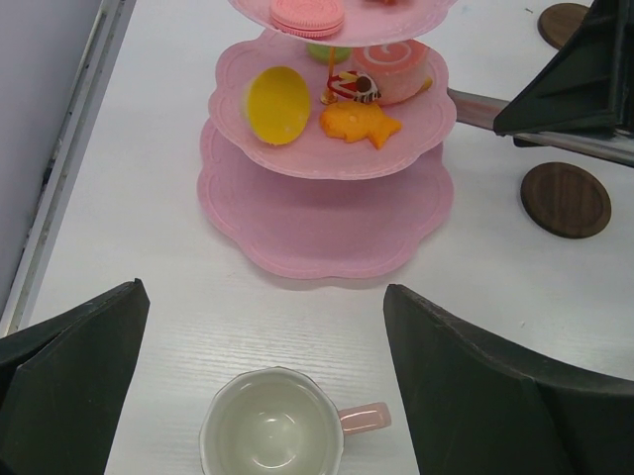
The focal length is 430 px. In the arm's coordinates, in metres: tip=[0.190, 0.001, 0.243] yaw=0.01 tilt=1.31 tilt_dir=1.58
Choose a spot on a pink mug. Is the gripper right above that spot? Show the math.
Pink mug: at (275, 427)
Where the gripper would land: (278, 377)
Gap right in the image ≈ 0.000 m
Gap up in the image ≈ -0.042 m
Image right, in the arm's axes = (cos(yaw), sin(yaw)) = (cos(0.01), sin(0.01)) = (1.000, 0.010)
Image up, in the arm's axes = (-sin(yaw), cos(yaw)) = (-0.010, 1.000)
Move = gap right × image right + gap up × image up = 0.000 × (1.000, 0.010) + (-0.042) × (-0.010, 1.000) = (0.000, -0.042) m
Target = tip + move = (0.190, 0.001) + (0.000, -0.042) = (0.190, -0.041) m
Length of the move = √(0.000² + (-0.042)²) = 0.042 m
Lined up (within 0.02 m)? 0.042 ≥ 0.02, so no
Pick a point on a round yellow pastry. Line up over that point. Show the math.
Round yellow pastry: at (275, 104)
Where the gripper would land: (278, 377)
Gap right in the image ≈ -0.002 m
Gap up in the image ≈ 0.179 m
Image right, in the arm's axes = (cos(yaw), sin(yaw)) = (cos(0.01), sin(0.01)) = (1.000, 0.010)
Image up, in the arm's axes = (-sin(yaw), cos(yaw)) = (-0.010, 1.000)
Move = gap right × image right + gap up × image up = -0.002 × (1.000, 0.010) + 0.179 × (-0.010, 1.000) = (-0.004, 0.179) m
Target = tip + move = (0.190, 0.001) + (-0.004, 0.179) = (0.186, 0.180) m
Length of the move = √((-0.004)² + 0.179²) = 0.179 m
Lined up before moving (within 0.02 m)? 0.179 ≥ 0.02, so no
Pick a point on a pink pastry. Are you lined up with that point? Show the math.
Pink pastry: at (310, 19)
Where the gripper would land: (278, 377)
Gap right in the image ≈ 0.020 m
Gap up in the image ≈ 0.170 m
Image right, in the arm's axes = (cos(yaw), sin(yaw)) = (cos(0.01), sin(0.01)) = (1.000, 0.010)
Image up, in the arm's axes = (-sin(yaw), cos(yaw)) = (-0.010, 1.000)
Move = gap right × image right + gap up × image up = 0.020 × (1.000, 0.010) + 0.170 × (-0.010, 1.000) = (0.018, 0.170) m
Target = tip + move = (0.190, 0.001) + (0.018, 0.170) = (0.208, 0.171) m
Length of the move = √(0.018² + 0.170²) = 0.171 m
Lined up (within 0.02 m)? 0.171 ≥ 0.02, so no
